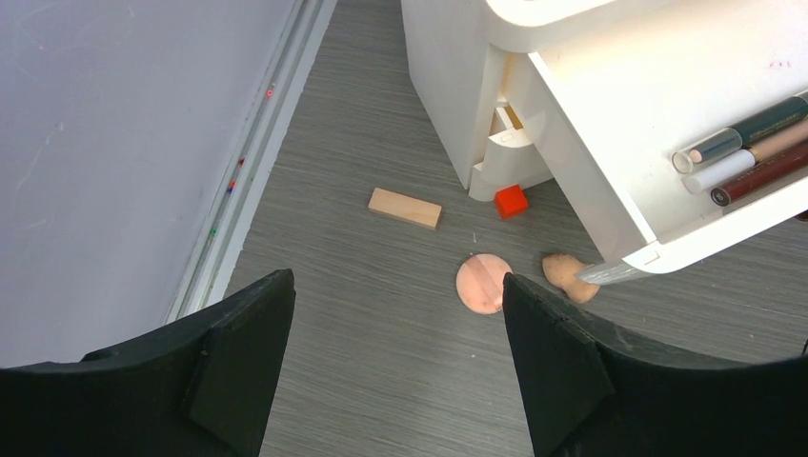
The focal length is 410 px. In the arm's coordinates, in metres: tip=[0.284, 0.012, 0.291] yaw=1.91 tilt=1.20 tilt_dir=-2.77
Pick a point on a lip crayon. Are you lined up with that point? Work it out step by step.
Lip crayon: at (786, 113)
Where the gripper would land if lowered straight down: (419, 337)
Error right in the image ≈ 0.241 m
Error up in the image ≈ 0.123 m
Image right, in the arm's axes = (cos(yaw), sin(yaw)) = (cos(1.91), sin(1.91)) = (-0.333, 0.943)
Image up, in the arm's axes = (-sin(yaw), cos(yaw)) = (-0.943, -0.333)
Move = error right · image right + error up · image up = 0.241 · (-0.333, 0.943) + 0.123 · (-0.943, -0.333) = (-0.196, 0.186) m
Goal = tip + move = (0.284, 0.012) + (-0.196, 0.186) = (0.088, 0.198) m
Distance to move = √((-0.196)² + 0.186²) = 0.270 m
Lined up (within 0.02 m)? 0.270 ≥ 0.02, so no
